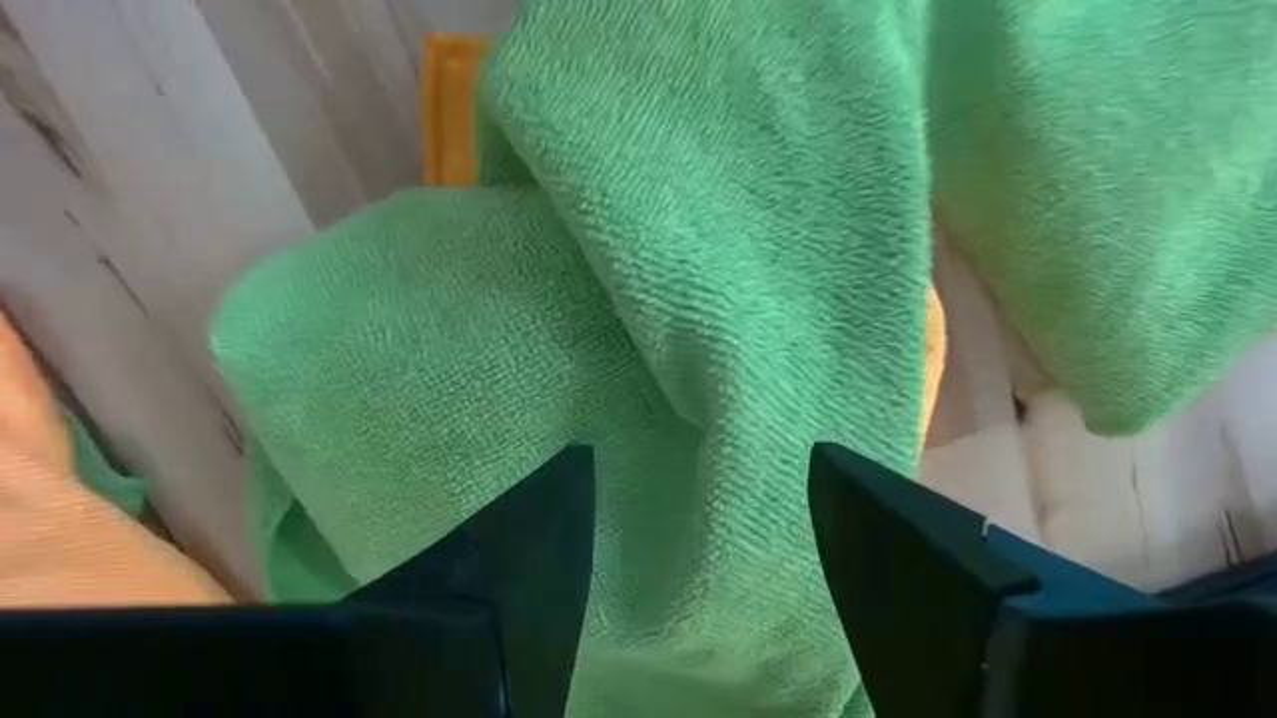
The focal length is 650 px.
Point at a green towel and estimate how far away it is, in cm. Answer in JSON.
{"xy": [689, 429], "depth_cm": 13.7}
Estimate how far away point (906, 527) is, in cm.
7.4
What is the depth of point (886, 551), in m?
0.079
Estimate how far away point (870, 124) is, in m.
0.140
